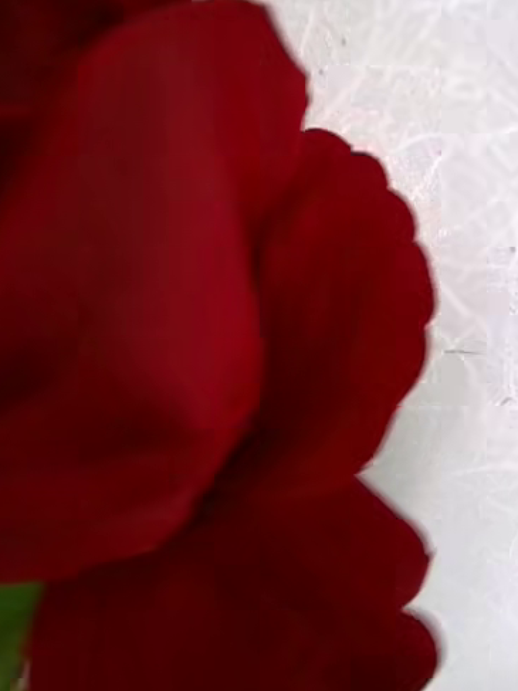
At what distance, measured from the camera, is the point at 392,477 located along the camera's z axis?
0.348 feet

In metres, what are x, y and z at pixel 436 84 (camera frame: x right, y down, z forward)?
(0.027, -0.040, 0.086)

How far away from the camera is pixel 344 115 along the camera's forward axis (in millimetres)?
86

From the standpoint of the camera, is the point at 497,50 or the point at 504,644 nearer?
the point at 497,50

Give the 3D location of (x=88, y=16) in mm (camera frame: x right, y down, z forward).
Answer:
(-24, -46, 76)

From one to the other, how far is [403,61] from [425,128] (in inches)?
0.41

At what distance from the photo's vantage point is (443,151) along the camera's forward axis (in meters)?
0.089

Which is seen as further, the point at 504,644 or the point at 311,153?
the point at 504,644

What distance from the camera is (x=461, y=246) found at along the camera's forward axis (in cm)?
9.4

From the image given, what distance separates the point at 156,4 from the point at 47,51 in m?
0.017

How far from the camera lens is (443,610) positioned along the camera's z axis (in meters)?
0.117

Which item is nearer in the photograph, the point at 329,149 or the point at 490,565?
the point at 329,149

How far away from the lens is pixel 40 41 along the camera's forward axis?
75 millimetres

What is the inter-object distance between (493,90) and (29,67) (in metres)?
0.069

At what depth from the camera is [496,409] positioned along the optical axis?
0.103m

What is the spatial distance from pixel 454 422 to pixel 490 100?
5.5cm

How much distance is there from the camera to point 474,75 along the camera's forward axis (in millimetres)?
86

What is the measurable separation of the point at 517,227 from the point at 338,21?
1.71 inches

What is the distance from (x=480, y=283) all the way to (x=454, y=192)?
16 mm

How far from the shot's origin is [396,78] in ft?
0.279

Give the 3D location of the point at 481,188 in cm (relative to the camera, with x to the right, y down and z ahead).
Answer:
(3.6, -2.5, 9.1)
